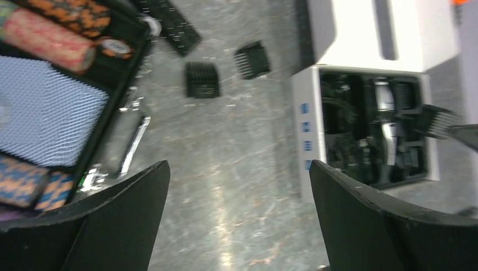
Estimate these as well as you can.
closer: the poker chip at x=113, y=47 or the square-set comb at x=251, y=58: poker chip
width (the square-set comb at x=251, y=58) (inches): 1.9
